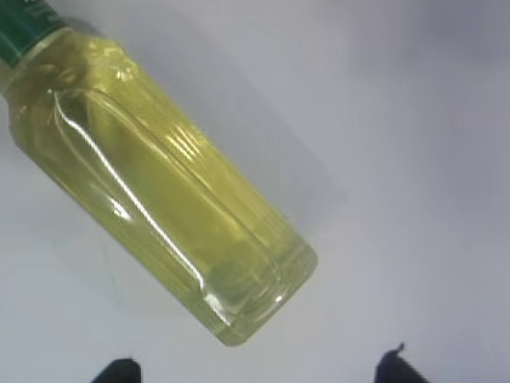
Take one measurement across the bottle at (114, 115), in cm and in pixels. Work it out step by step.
True size ≈ 6.0 cm
Opposite edges: (52, 179), (151, 79)
Size in the image = √((151 - 52)² + (179 - 79)²) = 141 px
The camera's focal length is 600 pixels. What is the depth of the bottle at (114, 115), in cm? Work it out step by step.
Depth = focal length · true size / size in the image = 600 · 6.0 / 141 = 25.5 cm
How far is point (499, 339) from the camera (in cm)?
35.0
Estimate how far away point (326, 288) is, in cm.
33.1
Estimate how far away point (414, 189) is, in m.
0.328
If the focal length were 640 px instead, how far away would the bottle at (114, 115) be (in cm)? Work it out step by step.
Depth = focal length · true size / size in the image = 640 · 6.0 / 141 = 27.2 cm
